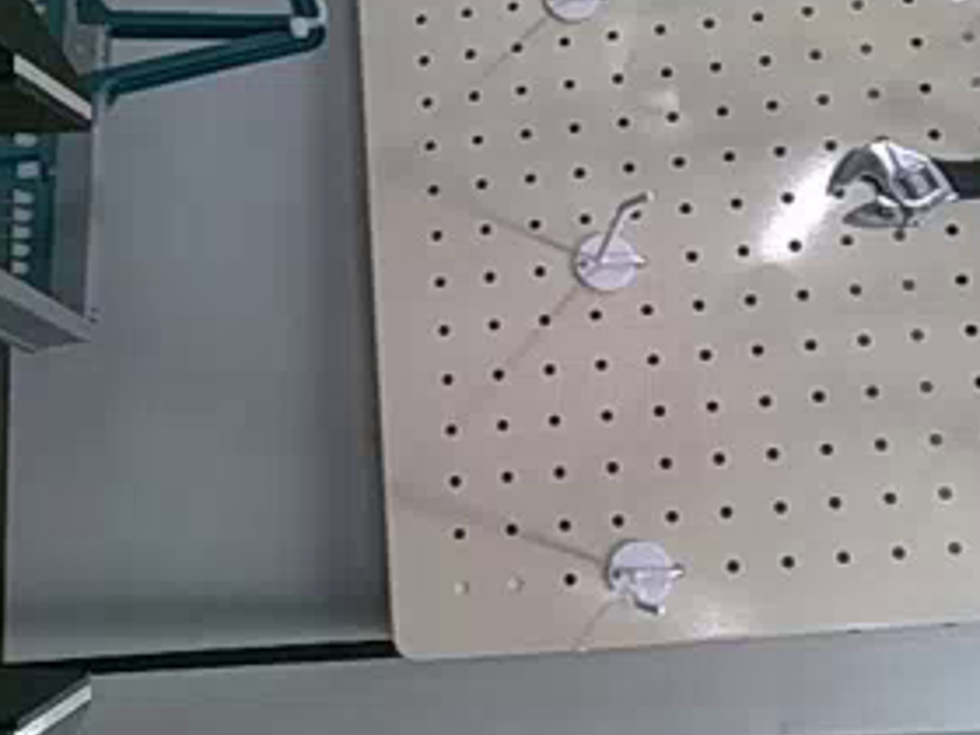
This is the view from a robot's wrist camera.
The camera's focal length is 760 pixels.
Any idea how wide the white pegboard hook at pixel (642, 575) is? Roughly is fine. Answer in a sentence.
The width of the white pegboard hook at pixel (642, 575) is 3 cm.

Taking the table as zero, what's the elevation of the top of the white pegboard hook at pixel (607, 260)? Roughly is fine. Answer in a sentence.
Measured up from the table, the highest point of the white pegboard hook at pixel (607, 260) is at 6 cm.

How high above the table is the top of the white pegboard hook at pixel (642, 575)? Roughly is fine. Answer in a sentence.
The top of the white pegboard hook at pixel (642, 575) is 4 cm above the table.

